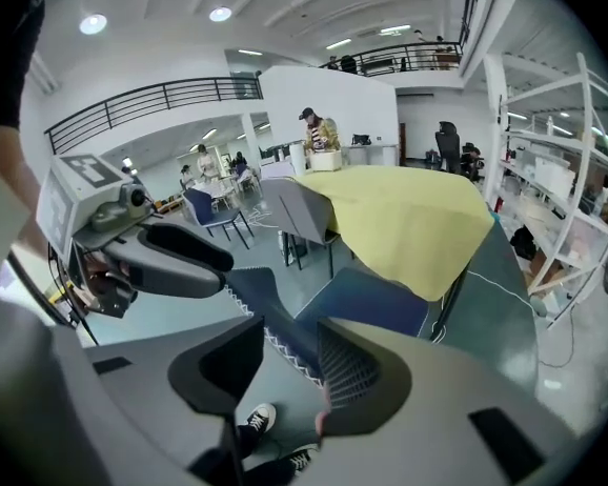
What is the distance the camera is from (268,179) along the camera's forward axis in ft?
2.47

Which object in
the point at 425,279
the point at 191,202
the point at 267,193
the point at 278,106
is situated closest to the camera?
the point at 425,279

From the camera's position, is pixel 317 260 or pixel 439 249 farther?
pixel 317 260

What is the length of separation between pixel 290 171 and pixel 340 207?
1517mm

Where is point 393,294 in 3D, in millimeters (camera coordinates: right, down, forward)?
(349, 197, 562)

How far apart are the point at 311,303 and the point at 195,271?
55.3cm

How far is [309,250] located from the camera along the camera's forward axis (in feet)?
5.19

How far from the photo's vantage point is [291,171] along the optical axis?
1.97m

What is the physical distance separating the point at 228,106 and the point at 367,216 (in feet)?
17.75

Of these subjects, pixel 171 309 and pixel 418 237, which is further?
pixel 171 309

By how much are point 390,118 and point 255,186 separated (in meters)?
3.97

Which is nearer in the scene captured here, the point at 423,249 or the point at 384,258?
the point at 423,249

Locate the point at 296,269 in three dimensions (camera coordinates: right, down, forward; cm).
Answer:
(-6.9, 24.0, 140.4)

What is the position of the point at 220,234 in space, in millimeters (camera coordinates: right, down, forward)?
(-1305, -138, 2284)

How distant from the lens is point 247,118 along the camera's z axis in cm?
406.9

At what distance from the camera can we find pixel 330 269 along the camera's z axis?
107.0 cm

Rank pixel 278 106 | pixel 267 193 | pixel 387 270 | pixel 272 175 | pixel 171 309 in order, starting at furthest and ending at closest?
pixel 278 106, pixel 272 175, pixel 171 309, pixel 267 193, pixel 387 270

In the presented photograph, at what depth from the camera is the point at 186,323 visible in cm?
105.7

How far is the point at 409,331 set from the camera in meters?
0.43

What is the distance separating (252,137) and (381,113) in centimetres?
383.9

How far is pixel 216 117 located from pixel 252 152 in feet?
5.22

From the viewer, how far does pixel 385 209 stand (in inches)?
21.91

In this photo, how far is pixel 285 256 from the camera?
139.6cm
